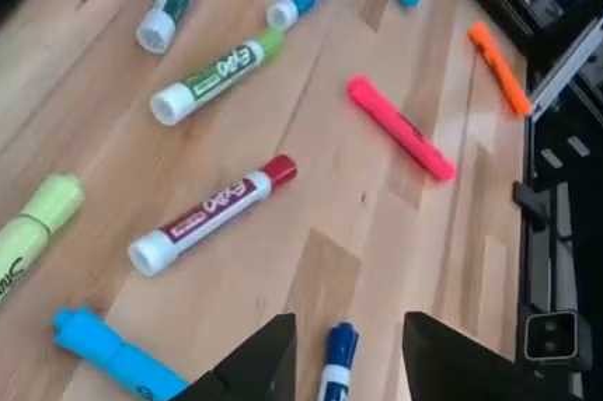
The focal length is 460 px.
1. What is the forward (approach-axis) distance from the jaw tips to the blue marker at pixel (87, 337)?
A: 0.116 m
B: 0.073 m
B
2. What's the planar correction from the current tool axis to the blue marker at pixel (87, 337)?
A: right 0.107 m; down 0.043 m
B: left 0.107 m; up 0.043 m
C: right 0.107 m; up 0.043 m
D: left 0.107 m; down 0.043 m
D
